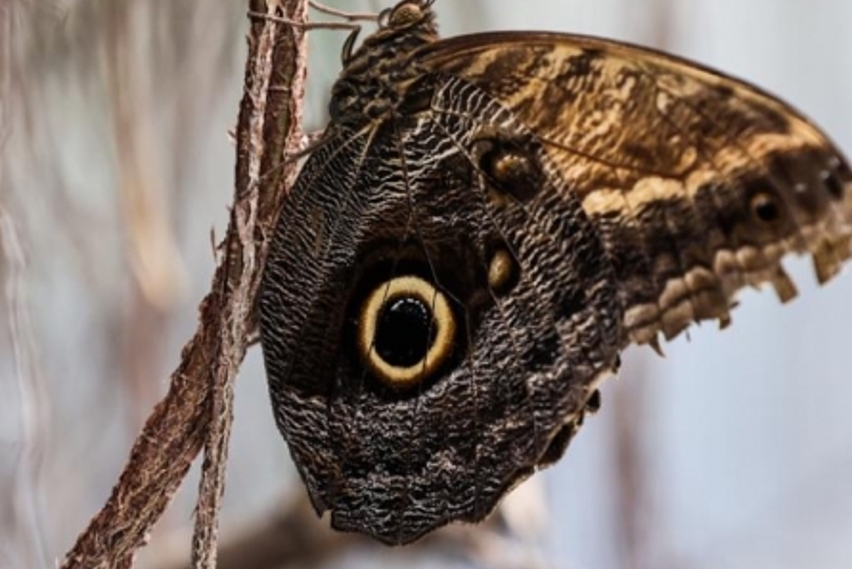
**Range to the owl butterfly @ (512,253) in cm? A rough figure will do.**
25

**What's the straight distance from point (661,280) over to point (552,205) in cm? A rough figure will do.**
2

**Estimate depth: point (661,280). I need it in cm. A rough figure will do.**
24

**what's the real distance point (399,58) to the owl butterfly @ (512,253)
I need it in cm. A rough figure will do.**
3

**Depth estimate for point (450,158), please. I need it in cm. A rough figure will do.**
25

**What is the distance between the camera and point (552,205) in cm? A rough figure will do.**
24

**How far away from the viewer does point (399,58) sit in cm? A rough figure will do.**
24

